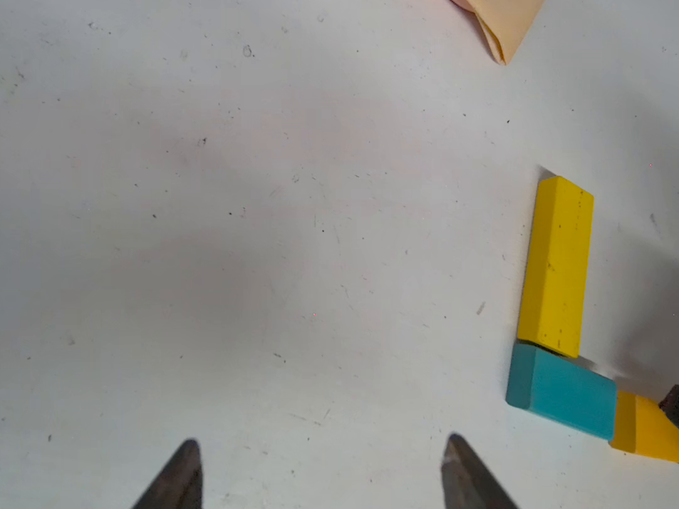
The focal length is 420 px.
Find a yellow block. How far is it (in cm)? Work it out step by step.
Location: (557, 262)
Edge pixels: (547, 348), (566, 180)
Size in pixels = √((566 − 547)² + (348 − 180)²) = 169 px
Actual size ≈ 9.0 cm
Distance = focal length × actual size ÷ size in pixels = 420 × 9.0 ÷ 169 = 22.4 cm
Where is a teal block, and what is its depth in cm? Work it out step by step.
Location: (557, 389)
Edge pixels: (553, 420), (573, 364)
Size in pixels = √((573 − 553)² + (420 − 364)²) = 59 px
Actual size ≈ 2.9 cm
Distance = focal length × actual size ÷ size in pixels = 420 × 2.9 ÷ 59 = 20.6 cm
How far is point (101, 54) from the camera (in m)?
0.173
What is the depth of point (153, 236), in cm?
16.8
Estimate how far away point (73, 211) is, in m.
0.159
